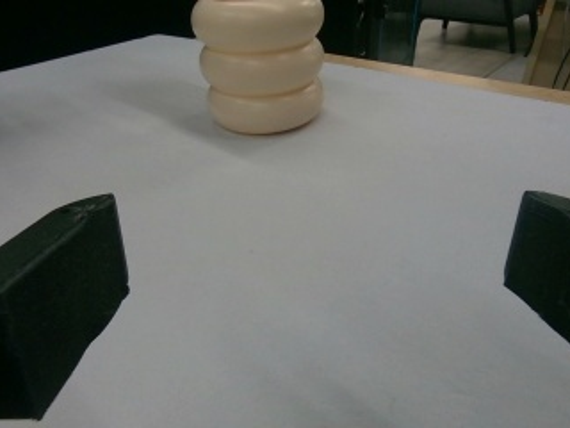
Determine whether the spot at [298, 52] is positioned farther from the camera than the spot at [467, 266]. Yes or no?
Yes
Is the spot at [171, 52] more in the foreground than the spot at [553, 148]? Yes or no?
No
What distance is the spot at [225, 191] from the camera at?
10.1 inches
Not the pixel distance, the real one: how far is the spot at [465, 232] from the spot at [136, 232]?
7.3 inches
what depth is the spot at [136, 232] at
8.9 inches
